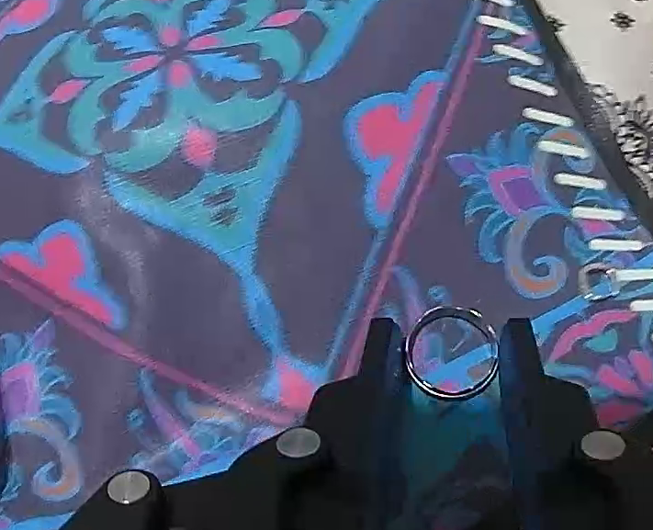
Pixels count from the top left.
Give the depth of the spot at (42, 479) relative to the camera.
Estimated at 11.5 cm.
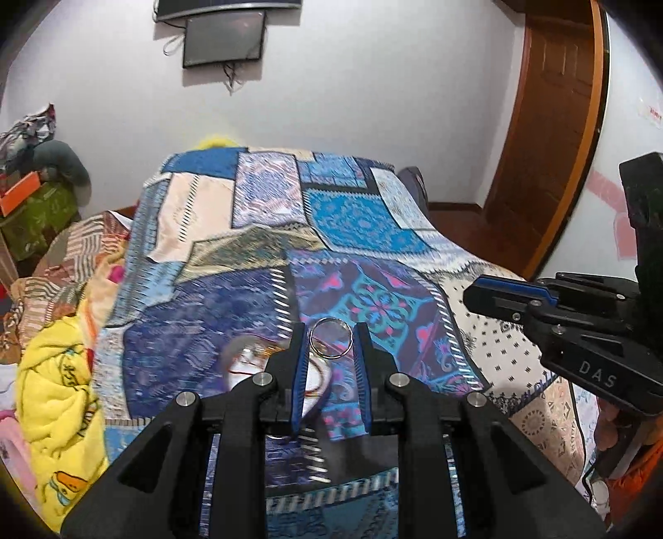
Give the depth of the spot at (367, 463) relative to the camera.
Estimated at 16.6 cm.
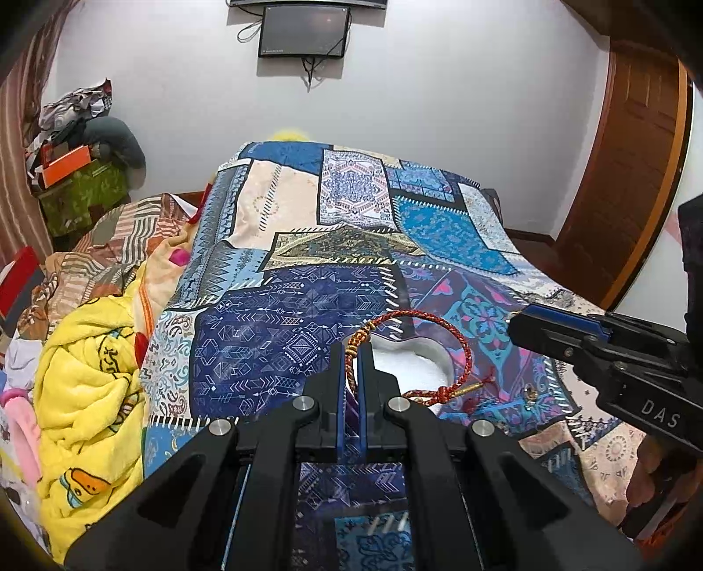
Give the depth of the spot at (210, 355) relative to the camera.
Estimated at 20.9 cm.
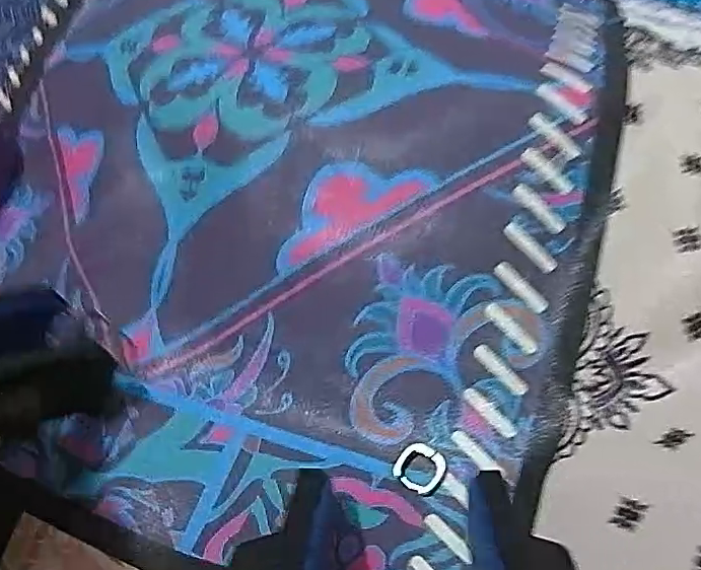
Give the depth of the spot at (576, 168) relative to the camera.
Estimated at 14.5 cm.
